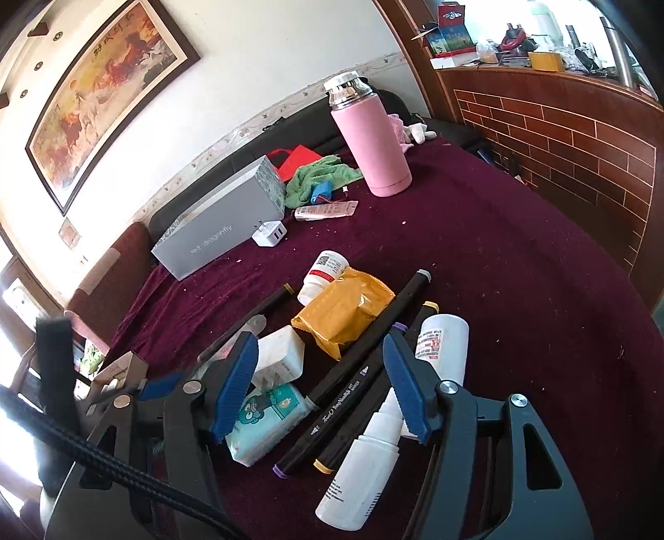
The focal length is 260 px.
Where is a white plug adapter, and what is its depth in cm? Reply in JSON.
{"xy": [270, 235], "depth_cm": 37.8}
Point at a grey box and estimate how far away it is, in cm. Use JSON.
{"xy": [216, 233], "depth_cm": 43.9}
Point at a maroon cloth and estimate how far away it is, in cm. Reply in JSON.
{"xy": [519, 291], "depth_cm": 15.0}
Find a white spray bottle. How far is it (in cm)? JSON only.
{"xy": [361, 470], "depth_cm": 10.4}
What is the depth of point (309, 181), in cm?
45.8
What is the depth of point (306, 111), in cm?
125.6
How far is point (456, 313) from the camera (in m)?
0.171
